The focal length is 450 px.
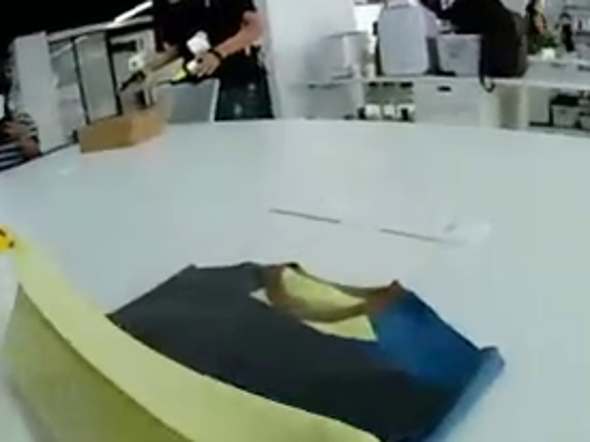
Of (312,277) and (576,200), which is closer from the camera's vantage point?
(312,277)

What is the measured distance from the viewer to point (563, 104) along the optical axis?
12.952 feet

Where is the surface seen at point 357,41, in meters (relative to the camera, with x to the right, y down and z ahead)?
(0.397, -1.185, 2.814)

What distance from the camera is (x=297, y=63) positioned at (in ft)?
10.507

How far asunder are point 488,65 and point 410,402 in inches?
92.89

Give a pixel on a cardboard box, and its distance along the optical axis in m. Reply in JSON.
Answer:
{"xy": [119, 125], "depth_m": 1.433}

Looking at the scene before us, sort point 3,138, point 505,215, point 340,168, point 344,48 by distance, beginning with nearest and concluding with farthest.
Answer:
1. point 505,215
2. point 340,168
3. point 3,138
4. point 344,48

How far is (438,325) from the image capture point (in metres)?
0.335

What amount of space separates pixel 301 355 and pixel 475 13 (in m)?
2.404

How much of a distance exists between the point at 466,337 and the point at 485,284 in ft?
0.276

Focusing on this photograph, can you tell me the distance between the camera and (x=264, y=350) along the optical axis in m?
0.338

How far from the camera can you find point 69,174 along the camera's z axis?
1.197 m

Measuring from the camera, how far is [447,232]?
0.503 metres

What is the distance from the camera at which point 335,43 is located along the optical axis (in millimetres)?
2847

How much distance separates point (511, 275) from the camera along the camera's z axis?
39.7cm

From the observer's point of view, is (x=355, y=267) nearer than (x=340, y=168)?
Yes

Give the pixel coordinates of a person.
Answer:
(192, 13)

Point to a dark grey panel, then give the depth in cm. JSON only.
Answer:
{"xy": [264, 346], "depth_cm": 34.4}

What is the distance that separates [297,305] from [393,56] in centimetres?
243.0

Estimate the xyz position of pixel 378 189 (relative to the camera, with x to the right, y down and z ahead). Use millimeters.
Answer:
(124, -46, 665)
